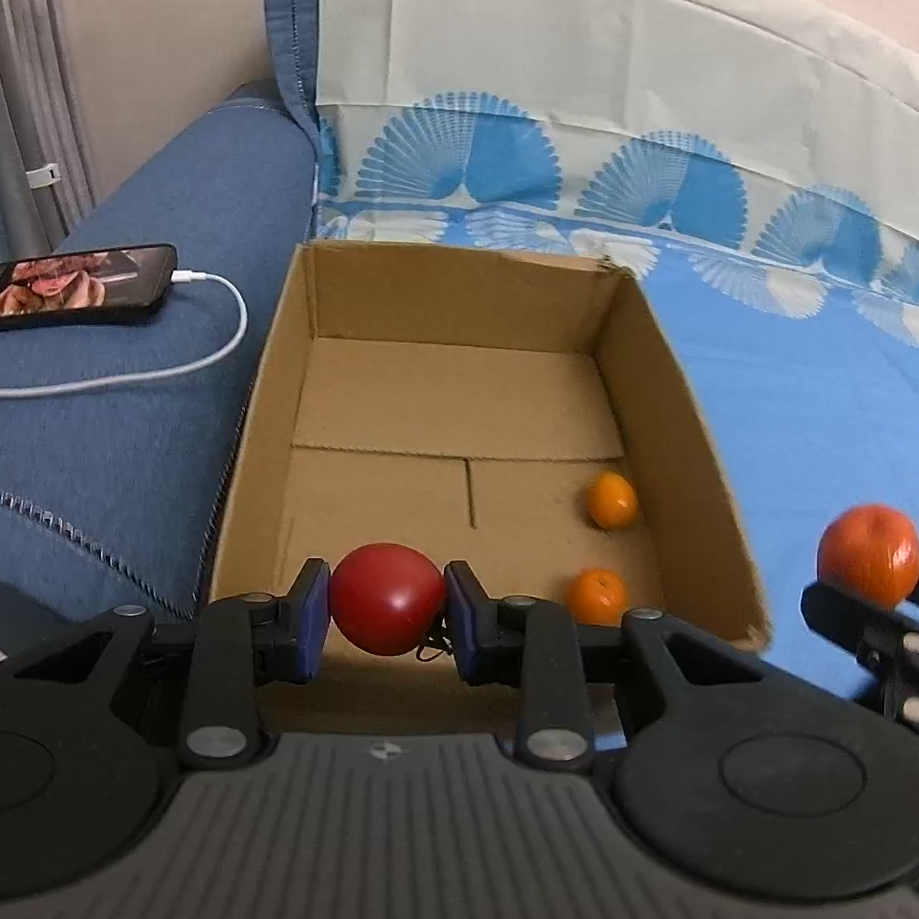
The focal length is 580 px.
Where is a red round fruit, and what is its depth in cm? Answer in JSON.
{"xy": [386, 593], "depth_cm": 13.5}
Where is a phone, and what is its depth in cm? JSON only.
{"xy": [105, 284], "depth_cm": 34.3}
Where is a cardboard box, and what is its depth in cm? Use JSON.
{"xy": [442, 400], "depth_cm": 48.5}
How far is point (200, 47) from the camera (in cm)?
77.0
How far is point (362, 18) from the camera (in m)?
0.59
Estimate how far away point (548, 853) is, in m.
0.04
